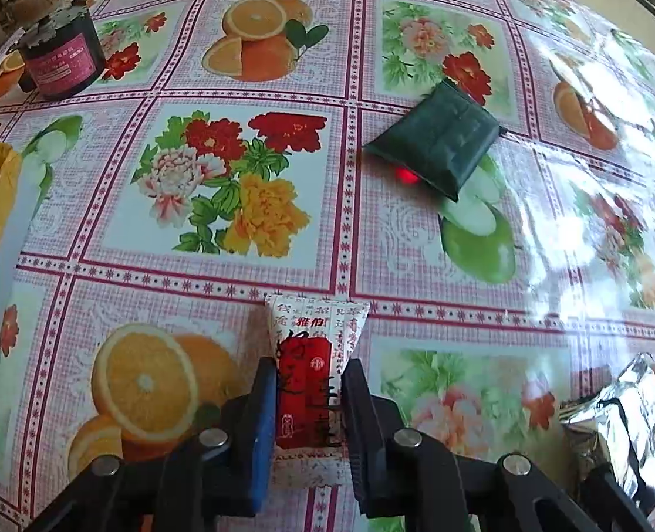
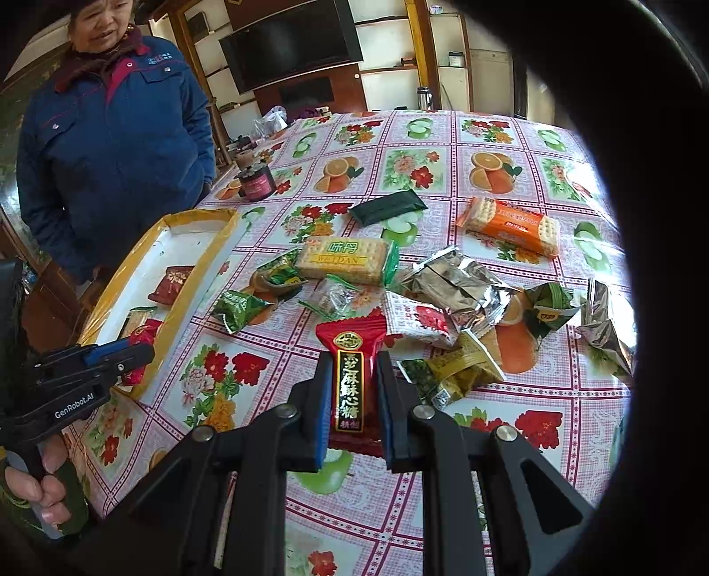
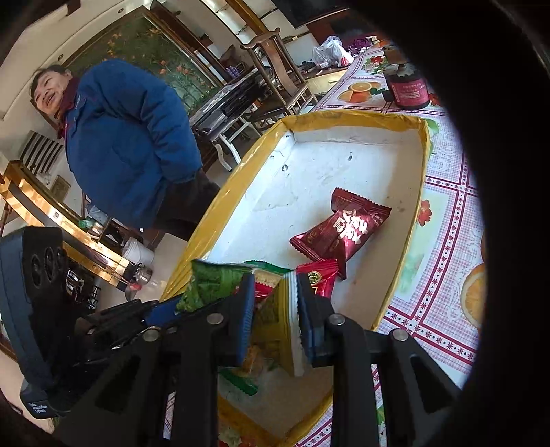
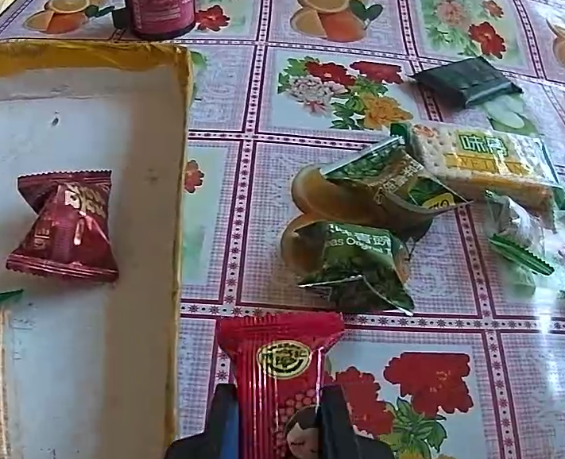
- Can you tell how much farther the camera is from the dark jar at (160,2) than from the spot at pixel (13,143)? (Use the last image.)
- Roughly 7.2 cm
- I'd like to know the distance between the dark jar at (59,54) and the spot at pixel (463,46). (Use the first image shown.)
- Roughly 27.4 cm
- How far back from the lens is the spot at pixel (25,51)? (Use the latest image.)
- Roughly 28.0 cm
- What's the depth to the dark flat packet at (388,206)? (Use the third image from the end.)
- Roughly 32.6 cm
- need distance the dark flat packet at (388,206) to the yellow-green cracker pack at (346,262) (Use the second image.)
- Roughly 11.2 cm
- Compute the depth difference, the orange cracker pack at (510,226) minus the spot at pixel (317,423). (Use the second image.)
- Roughly 17.6 cm
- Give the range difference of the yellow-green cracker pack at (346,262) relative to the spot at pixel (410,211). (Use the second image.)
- Roughly -6.2 cm
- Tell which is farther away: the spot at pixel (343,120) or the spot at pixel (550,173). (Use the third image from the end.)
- The spot at pixel (343,120)
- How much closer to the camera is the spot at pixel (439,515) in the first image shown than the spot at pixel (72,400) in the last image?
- 12.6 cm
